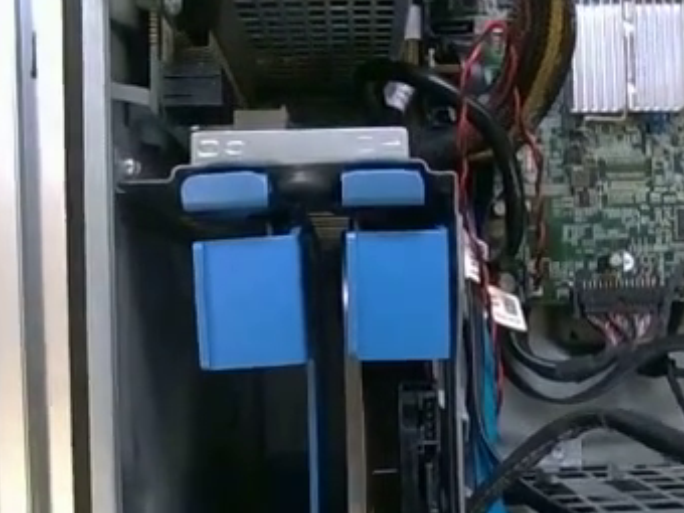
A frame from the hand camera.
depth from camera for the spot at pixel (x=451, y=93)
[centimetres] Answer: 22.7 centimetres
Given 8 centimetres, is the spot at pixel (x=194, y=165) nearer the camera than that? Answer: no
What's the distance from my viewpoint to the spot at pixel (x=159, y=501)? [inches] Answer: 7.4 inches
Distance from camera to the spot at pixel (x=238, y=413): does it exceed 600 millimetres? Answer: no
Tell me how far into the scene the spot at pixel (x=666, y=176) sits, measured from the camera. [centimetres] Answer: 30.0 centimetres
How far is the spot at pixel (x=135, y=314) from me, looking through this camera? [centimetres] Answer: 16.5 centimetres
